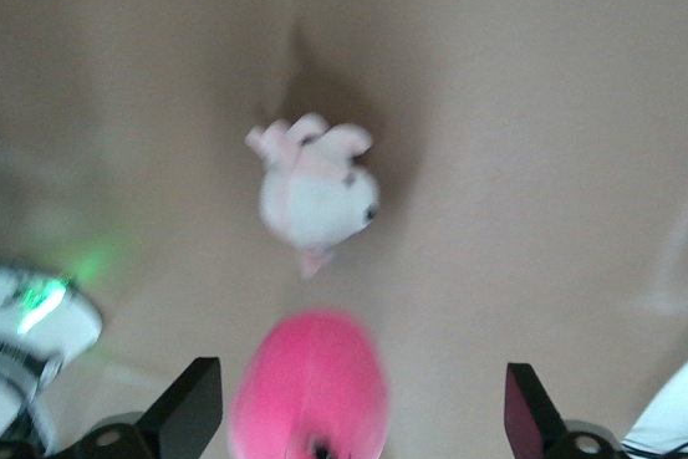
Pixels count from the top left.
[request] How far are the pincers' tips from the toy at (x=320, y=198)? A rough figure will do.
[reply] 39 centimeters
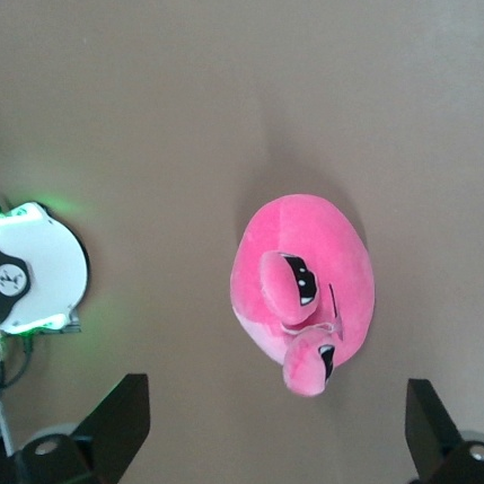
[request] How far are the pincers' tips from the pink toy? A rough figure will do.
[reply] 18 centimeters
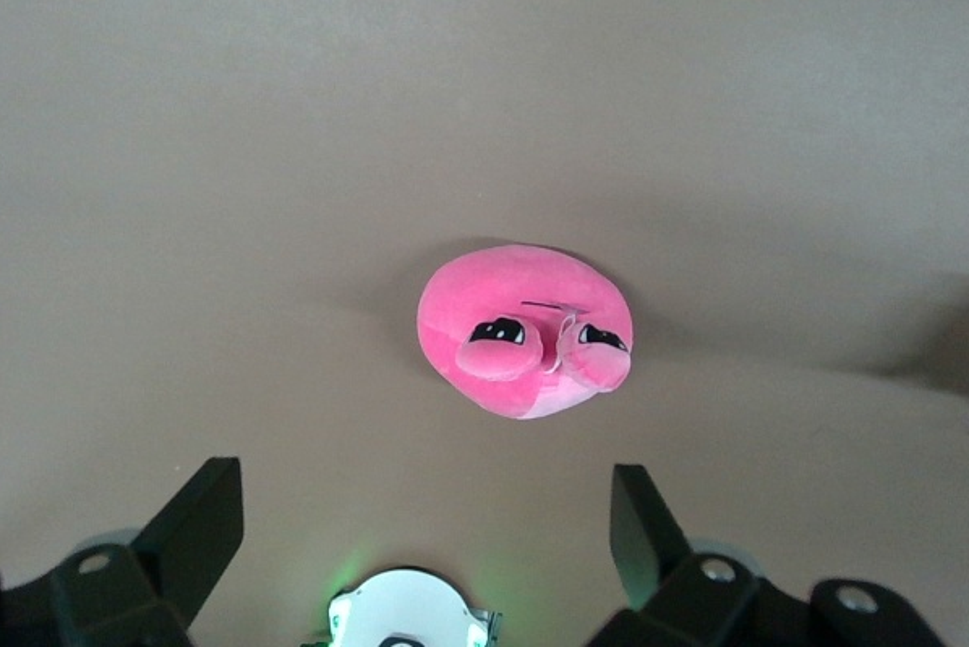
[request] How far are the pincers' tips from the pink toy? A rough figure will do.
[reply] 30 centimeters
